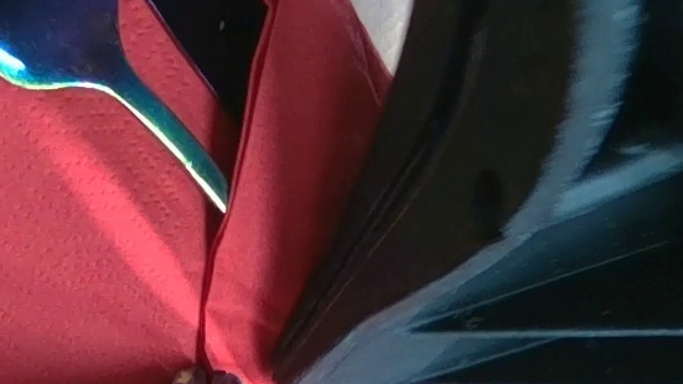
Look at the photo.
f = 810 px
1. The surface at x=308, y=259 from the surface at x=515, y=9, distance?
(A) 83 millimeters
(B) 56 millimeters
A
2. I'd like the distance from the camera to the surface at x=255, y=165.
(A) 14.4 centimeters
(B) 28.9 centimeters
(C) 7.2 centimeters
A
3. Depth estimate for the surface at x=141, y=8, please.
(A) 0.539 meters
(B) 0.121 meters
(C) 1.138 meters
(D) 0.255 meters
B
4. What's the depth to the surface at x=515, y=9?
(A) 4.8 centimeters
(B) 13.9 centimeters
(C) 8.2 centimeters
C
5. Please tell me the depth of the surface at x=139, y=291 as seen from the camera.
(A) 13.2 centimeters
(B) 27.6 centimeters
A
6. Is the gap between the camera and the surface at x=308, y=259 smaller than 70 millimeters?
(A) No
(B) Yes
A
